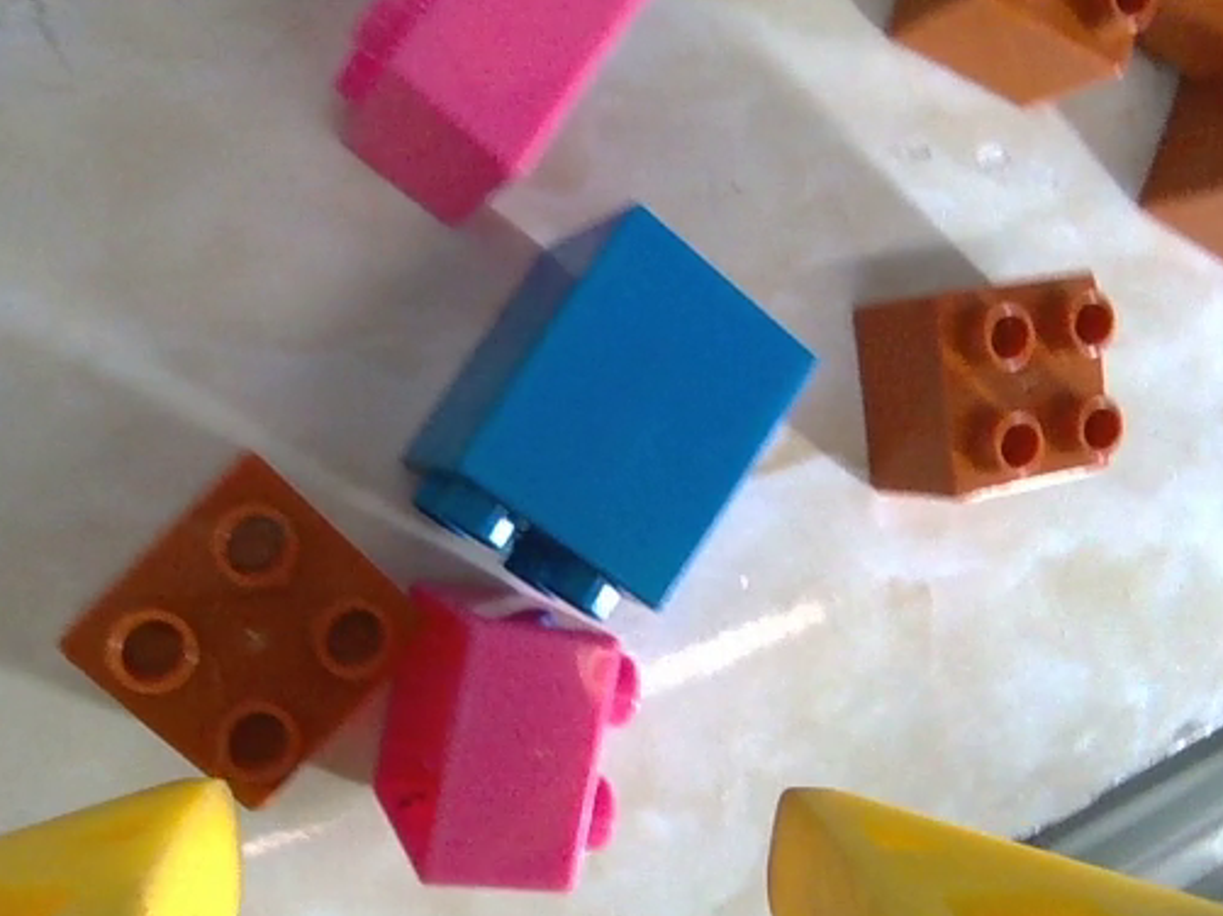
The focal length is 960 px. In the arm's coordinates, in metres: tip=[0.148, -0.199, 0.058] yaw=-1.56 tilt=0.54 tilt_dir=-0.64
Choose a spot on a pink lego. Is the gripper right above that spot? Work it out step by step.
Pink lego: pixel (503, 744)
Going straight down, the gripper lands at: (452, 774)
Gap right in the picture ≈ 0.006 m
Gap up in the picture ≈ 0.003 m
Picture right, in the arm's axes = (cos(yaw), sin(yaw)) = (cos(-1.56), sin(-1.56)) = (0.011, -1.000)
Picture up, in the arm's axes = (-sin(yaw), cos(yaw)) = (1.000, 0.011)
Move = gap right × picture right + gap up × picture up = 0.006 × (0.011, -1.000) + 0.003 × (1.000, 0.011) = (0.003, -0.006) m
New position = tip + move = (0.148, -0.199) + (0.003, -0.006) = (0.151, -0.205) m
Distance to move = √(0.003² + (-0.006)²) = 0.007 m
Lined up (within 0.02 m)? 0.007 < 0.02, so yes
